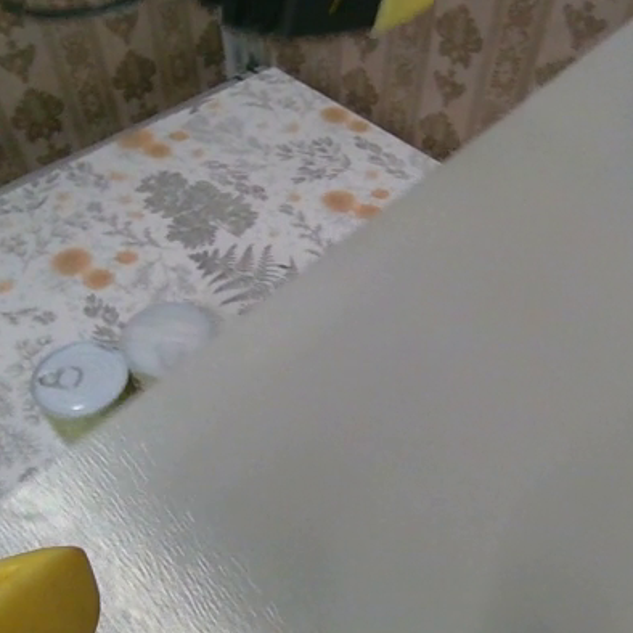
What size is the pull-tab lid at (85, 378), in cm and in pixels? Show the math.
Physical span ≈ 7.3 cm
Edge pixels: (33, 391), (126, 368)
Span in pixels = √((126 - 33)² + (391 - 368)²) = 96 px
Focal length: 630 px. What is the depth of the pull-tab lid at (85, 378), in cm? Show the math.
Depth = focal length · physical span / span in pixels = 630 · 7.3 / 96 = 47.9 cm
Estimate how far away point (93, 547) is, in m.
0.155
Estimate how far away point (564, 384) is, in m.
0.203
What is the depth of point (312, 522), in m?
0.166
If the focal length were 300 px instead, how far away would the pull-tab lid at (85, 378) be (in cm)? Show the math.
Depth = focal length · physical span / span in pixels = 300 · 7.3 / 96 = 22.8 cm
